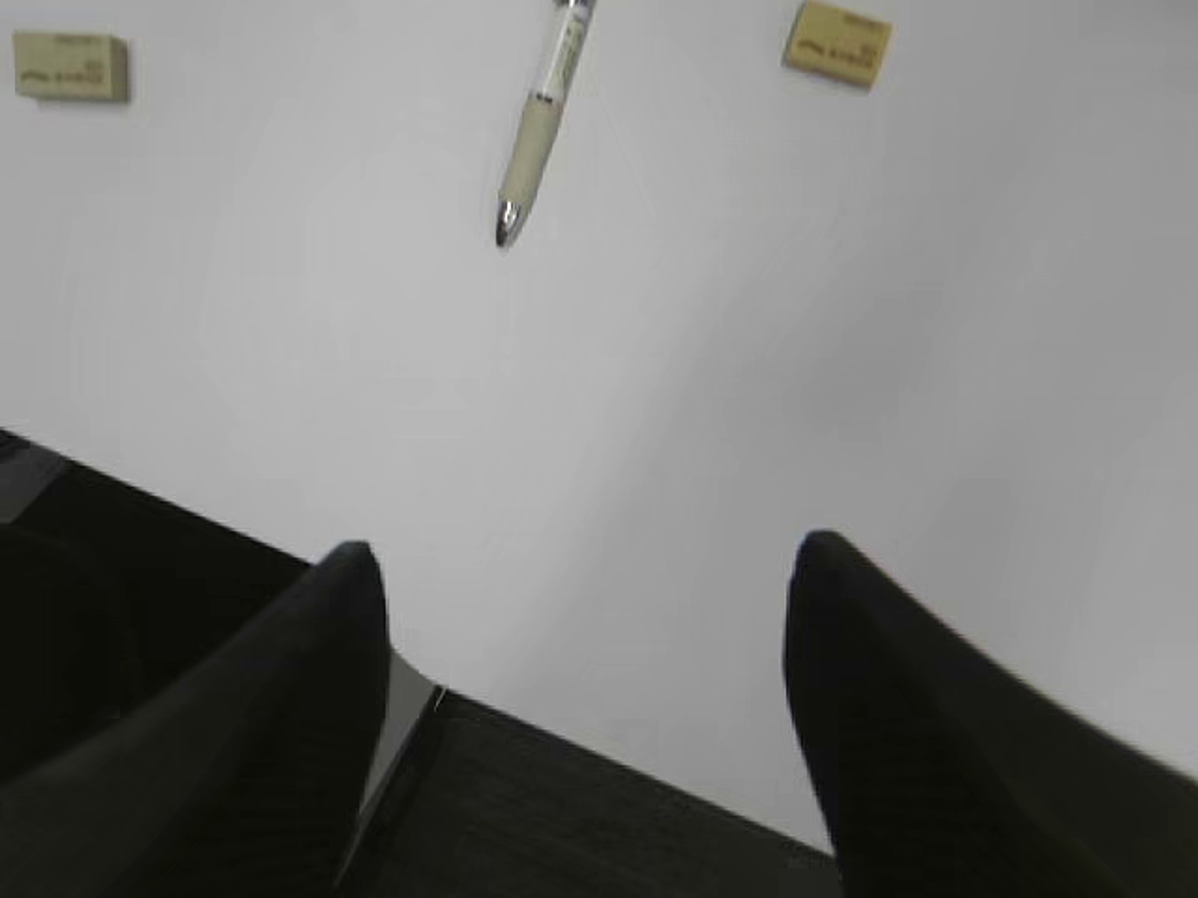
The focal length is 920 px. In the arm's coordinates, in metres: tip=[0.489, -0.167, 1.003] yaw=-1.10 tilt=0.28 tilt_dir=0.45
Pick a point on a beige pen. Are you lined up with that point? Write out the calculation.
Beige pen: pixel (543, 120)
Where the gripper would land: (578, 394)
Offset right in the picture ≈ -0.011 m
Offset up in the picture ≈ 0.097 m
Picture right, in the arm's axes = (cos(yaw), sin(yaw)) = (cos(-1.10), sin(-1.10)) = (0.454, -0.891)
Picture up, in the arm's axes = (-sin(yaw), cos(yaw)) = (0.891, 0.454)
Move = offset right · picture right + offset up · picture up = -0.011 · (0.454, -0.891) + 0.097 · (0.891, 0.454) = (0.081, 0.054) m
New position = tip + move = (0.489, -0.167) + (0.081, 0.054) = (0.570, -0.113) m
Length of the move = √(0.081² + 0.054²) = 0.097 m
Lined up (within 0.02 m)? 0.097 ≥ 0.02, so no
